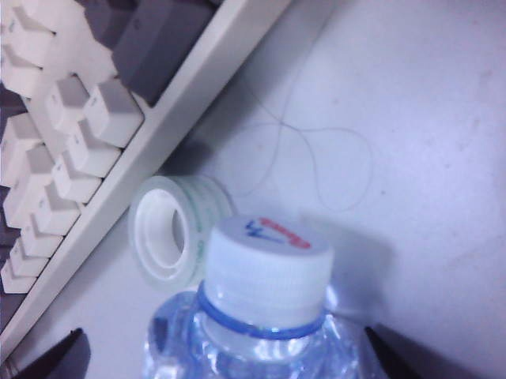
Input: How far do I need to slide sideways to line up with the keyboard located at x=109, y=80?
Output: Left: 42 mm.
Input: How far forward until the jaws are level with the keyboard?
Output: 60 mm.
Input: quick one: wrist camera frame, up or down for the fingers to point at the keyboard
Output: Up.
